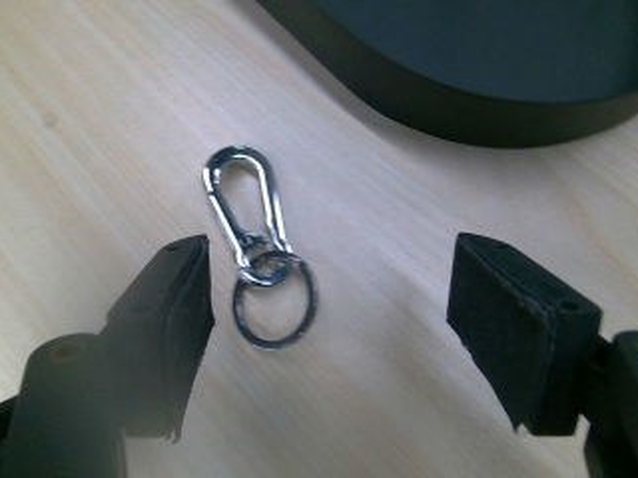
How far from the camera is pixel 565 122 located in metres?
0.129

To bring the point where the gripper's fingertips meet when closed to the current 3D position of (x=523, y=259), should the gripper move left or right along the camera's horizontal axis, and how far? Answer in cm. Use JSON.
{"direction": "right", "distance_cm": 3.8}

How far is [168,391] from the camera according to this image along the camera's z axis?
6.8 cm

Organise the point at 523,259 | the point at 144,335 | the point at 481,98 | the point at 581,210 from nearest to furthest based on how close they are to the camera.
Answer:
1. the point at 144,335
2. the point at 523,259
3. the point at 481,98
4. the point at 581,210

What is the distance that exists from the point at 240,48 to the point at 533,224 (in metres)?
0.119

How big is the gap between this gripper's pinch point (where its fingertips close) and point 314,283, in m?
0.026

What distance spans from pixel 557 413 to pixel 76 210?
15.0 cm

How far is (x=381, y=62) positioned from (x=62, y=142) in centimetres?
11.6

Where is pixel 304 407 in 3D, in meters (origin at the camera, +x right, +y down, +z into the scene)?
(-0.005, 0.051, 0.131)

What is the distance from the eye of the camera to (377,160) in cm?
14.8

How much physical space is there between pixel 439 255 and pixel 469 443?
56mm

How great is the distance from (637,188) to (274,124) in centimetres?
11.9

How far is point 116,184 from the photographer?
0.488ft

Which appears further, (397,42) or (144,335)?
(397,42)

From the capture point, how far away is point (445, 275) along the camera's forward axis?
0.139 m

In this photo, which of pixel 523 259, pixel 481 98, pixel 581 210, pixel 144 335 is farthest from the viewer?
pixel 581 210

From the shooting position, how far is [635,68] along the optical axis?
150mm

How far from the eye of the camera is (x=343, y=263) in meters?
0.140

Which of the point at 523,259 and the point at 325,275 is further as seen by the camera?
the point at 325,275

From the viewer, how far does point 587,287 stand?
0.448 ft

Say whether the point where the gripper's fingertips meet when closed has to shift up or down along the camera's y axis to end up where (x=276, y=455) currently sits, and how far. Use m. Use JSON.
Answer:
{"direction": "down", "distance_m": 0.056}

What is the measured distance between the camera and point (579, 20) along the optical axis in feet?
0.509

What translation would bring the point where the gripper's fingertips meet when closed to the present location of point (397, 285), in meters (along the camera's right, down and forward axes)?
(0.023, 0.006, 0.026)

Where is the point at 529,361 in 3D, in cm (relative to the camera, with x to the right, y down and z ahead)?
(3.5, 2.1, 7.5)

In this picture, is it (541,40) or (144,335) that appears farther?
(541,40)

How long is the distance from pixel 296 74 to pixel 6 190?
4.46 inches

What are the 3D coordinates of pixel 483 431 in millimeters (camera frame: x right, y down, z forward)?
(48, 56, 129)
